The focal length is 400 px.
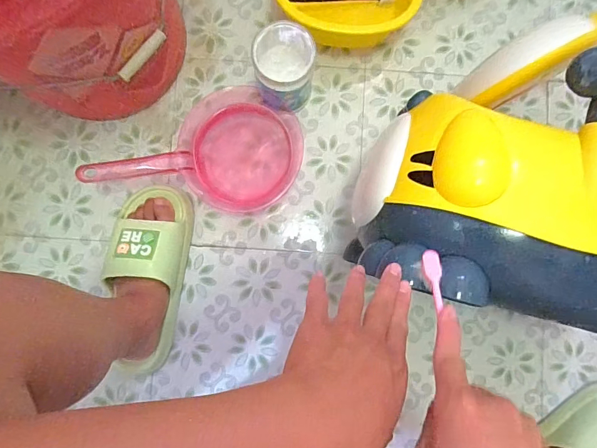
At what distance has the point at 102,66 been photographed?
475 millimetres

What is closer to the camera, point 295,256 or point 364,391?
point 364,391

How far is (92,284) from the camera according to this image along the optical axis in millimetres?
614

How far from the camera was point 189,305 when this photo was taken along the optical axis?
611 millimetres

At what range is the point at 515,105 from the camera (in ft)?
2.180

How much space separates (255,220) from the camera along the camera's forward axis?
62.2 cm

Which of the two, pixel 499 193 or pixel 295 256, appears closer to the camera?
pixel 499 193

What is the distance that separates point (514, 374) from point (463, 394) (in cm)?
48.3

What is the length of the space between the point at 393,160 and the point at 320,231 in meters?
0.247

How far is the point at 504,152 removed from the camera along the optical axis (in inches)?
13.42

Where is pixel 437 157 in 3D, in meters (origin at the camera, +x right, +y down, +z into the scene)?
(0.125, -0.060, 0.361)

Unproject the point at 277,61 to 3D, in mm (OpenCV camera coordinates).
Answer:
(-28, -215, 532)

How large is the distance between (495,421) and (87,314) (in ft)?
1.086

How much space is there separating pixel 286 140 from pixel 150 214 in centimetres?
22.8

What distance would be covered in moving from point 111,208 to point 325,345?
49.7 cm

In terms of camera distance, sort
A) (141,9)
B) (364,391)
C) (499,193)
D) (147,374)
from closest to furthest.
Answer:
(364,391)
(499,193)
(141,9)
(147,374)

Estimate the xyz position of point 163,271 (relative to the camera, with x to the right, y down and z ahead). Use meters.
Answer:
(-0.187, 0.066, 0.558)

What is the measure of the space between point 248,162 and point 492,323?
448 millimetres

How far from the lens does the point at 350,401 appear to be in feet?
0.680

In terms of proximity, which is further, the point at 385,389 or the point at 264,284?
the point at 264,284

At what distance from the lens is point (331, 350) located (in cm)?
23.6

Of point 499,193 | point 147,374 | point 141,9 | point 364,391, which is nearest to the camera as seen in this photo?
point 364,391

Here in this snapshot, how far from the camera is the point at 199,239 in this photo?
2.025 ft
